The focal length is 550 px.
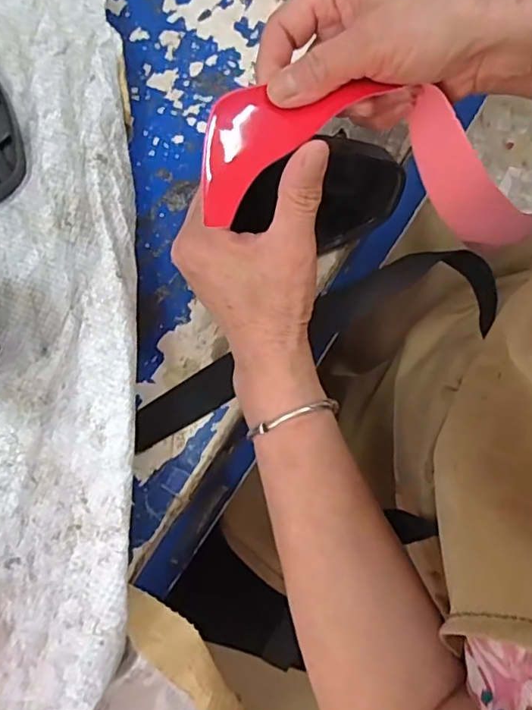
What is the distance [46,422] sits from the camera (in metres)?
0.326

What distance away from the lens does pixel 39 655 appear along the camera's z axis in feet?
0.987

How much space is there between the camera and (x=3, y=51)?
374 millimetres

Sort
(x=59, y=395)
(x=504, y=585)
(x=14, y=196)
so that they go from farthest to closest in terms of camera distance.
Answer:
(x=14, y=196), (x=59, y=395), (x=504, y=585)

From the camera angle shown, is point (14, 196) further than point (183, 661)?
Yes

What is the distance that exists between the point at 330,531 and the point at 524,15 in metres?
0.262

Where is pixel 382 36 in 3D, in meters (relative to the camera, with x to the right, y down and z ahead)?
(0.052, -0.143, 0.231)

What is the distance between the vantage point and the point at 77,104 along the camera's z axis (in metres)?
0.341

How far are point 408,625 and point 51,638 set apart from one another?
0.182m

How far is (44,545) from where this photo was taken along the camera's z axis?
312 millimetres

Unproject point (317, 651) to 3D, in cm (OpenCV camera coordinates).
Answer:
(2.5, 14.5, 28.7)

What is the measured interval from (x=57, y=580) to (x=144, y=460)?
77 millimetres

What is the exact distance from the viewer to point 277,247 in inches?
10.61

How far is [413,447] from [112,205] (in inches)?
10.26

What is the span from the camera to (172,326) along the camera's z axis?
0.354 meters

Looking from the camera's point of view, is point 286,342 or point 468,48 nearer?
point 468,48

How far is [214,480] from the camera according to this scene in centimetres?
43.8

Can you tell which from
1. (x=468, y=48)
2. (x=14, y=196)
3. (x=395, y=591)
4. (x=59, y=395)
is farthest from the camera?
(x=14, y=196)

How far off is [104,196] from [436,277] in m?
0.257

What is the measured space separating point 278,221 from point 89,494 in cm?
17.4

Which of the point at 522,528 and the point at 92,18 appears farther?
the point at 92,18

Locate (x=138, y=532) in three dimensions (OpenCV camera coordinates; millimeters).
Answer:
(-76, 104, 338)

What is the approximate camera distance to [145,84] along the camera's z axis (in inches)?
14.66
